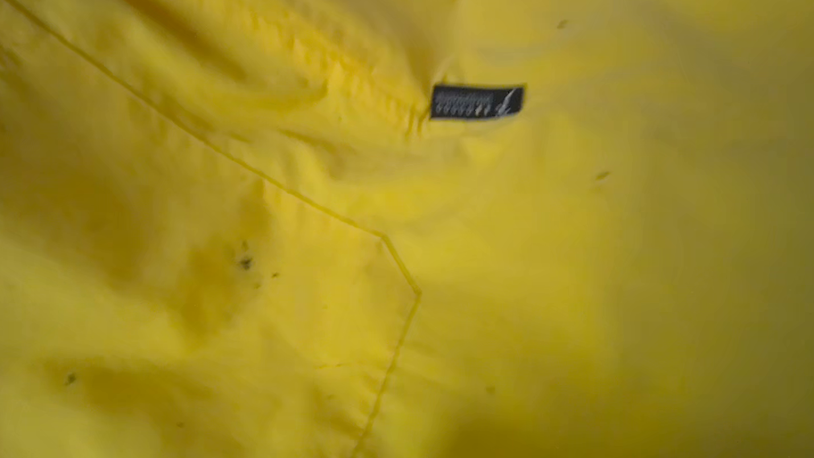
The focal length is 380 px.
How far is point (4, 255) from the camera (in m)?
0.101
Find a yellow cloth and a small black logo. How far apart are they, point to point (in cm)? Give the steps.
Yellow cloth: at (220, 290), depth ≈ 12.4 cm
Small black logo: at (470, 103), depth ≈ 14.8 cm
Offset across the image ≈ 10.8 cm
Depth offset = 14.8 - 12.4 = 2.4 cm
Straight-line distance = √(offset across the image² + depth offset²) = √(10.8² + 2.4²) = 11.1 cm
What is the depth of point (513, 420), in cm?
11.3
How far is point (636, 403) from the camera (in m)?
0.104
